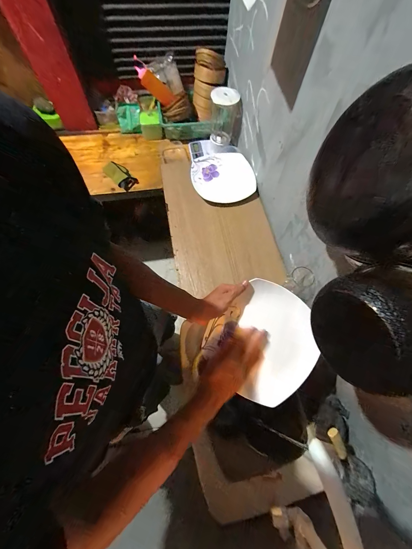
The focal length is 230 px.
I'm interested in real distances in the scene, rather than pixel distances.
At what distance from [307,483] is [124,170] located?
1.323 m

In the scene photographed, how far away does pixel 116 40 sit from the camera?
1018mm

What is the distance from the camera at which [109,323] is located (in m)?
0.319

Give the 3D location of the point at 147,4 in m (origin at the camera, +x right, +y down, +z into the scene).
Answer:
(-0.239, -1.094, 0.943)

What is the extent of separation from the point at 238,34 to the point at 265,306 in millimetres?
1055

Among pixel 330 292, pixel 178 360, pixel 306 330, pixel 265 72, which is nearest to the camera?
pixel 330 292

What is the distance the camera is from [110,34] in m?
0.999

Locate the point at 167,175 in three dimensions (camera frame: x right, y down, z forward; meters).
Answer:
(-0.170, -0.440, 1.034)

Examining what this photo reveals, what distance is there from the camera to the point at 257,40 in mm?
779

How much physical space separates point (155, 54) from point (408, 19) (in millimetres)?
1079

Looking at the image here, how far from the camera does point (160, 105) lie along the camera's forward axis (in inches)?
44.96

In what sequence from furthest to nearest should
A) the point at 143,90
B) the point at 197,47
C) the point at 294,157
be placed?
1. the point at 143,90
2. the point at 197,47
3. the point at 294,157

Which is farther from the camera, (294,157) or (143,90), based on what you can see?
(143,90)

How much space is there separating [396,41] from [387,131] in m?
0.215

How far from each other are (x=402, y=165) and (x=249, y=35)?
905 millimetres

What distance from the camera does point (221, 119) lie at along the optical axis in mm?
1102

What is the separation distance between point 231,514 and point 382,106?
0.916 meters

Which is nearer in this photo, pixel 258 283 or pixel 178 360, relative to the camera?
pixel 258 283

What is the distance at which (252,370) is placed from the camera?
550mm

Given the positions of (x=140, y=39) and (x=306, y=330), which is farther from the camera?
(x=140, y=39)

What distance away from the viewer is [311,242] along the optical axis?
674 millimetres

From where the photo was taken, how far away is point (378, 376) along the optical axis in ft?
1.047

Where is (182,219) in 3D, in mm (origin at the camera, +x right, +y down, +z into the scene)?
(-93, -219, 922)
